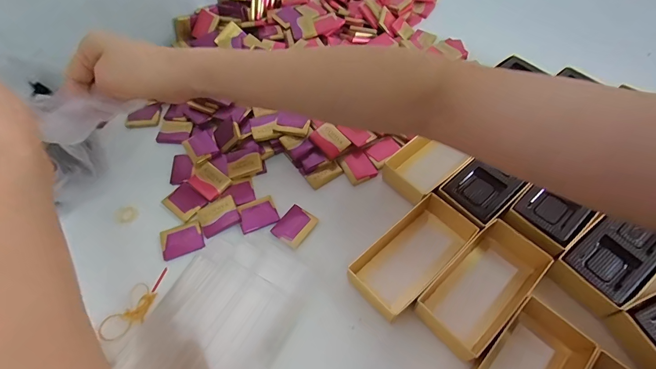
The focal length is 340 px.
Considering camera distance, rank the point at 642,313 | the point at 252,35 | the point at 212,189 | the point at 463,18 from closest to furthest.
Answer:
the point at 642,313 < the point at 212,189 < the point at 252,35 < the point at 463,18

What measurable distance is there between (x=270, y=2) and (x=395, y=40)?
0.19m

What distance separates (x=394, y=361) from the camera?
28.3 centimetres

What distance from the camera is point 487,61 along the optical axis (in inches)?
43.13

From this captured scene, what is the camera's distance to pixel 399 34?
488 mm

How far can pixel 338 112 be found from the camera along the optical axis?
315 mm

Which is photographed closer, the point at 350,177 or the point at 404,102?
the point at 404,102

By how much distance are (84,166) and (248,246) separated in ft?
0.54

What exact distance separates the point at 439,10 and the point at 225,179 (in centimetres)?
88.6

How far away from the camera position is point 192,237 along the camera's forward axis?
344 millimetres

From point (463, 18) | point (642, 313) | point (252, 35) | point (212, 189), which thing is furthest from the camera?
point (463, 18)

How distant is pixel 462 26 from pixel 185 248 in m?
0.99

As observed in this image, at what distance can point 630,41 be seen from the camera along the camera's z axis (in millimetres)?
871

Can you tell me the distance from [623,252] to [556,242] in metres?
0.06

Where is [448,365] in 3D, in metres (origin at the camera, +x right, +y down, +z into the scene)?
(0.098, 0.147, 0.279)

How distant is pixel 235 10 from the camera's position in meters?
0.50

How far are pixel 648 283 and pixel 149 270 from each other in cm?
43.6

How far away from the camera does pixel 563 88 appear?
0.770 ft

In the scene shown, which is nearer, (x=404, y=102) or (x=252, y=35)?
(x=404, y=102)

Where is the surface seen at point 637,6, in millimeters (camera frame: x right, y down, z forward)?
(679, -390, 752)

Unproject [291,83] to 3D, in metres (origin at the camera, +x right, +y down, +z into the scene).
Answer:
(-0.033, -0.090, 0.306)

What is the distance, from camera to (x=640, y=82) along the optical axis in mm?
997

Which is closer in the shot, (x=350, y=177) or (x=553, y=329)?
(x=553, y=329)
